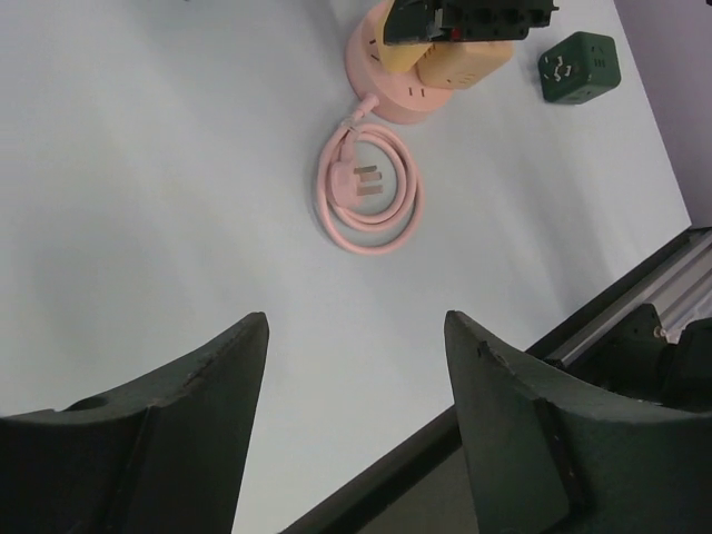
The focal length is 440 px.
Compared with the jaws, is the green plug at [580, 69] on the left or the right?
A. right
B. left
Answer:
A
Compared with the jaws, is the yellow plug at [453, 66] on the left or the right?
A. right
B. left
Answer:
A
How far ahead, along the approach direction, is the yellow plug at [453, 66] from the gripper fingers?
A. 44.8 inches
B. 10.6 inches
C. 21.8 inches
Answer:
B
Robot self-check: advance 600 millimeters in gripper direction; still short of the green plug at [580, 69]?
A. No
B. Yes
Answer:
A
